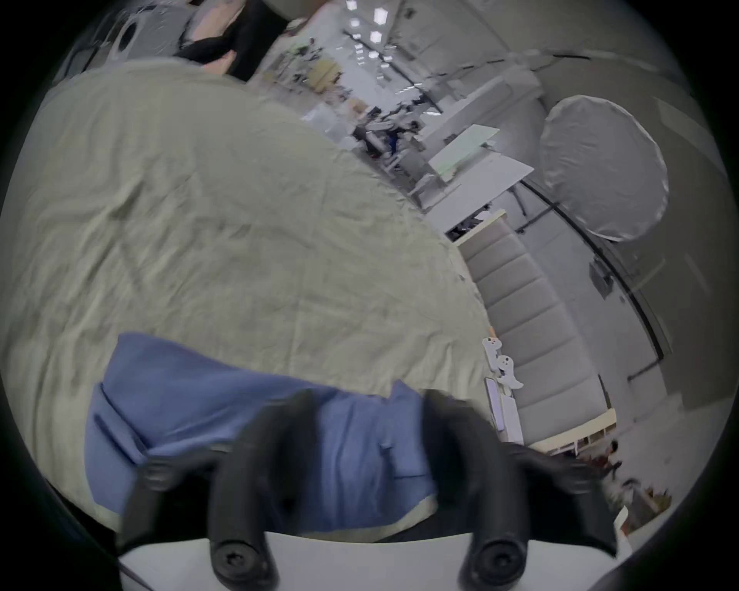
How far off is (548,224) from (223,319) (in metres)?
9.72

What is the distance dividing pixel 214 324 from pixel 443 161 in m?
4.43

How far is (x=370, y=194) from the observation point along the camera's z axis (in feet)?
2.12

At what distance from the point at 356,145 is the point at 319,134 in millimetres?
2419

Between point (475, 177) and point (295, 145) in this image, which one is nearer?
point (295, 145)

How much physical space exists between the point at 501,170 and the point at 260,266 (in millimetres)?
3466

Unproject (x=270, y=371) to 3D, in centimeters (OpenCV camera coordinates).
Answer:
(-9.1, 6.9, 17.9)

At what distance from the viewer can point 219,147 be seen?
264 mm

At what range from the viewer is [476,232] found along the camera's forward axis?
116.5 cm

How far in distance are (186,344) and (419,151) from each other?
14.307 ft

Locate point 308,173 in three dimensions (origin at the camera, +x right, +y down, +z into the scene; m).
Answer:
(-0.139, -0.278, 0.433)

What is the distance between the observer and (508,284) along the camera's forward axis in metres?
0.89

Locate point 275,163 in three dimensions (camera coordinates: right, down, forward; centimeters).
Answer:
(-18.9, -26.7, 36.3)

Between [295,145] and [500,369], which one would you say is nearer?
[295,145]

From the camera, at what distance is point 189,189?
0.635ft

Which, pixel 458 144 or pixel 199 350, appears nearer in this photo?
pixel 199 350

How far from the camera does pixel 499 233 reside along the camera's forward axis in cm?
103.9

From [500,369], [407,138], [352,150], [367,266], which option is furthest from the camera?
[407,138]

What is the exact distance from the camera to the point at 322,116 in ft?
10.68

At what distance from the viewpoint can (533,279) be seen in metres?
0.80

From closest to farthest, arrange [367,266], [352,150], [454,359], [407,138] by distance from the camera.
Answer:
[367,266] < [454,359] < [352,150] < [407,138]

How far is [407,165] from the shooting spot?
4.67m

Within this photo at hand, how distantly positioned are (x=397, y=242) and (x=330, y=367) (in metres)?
0.43
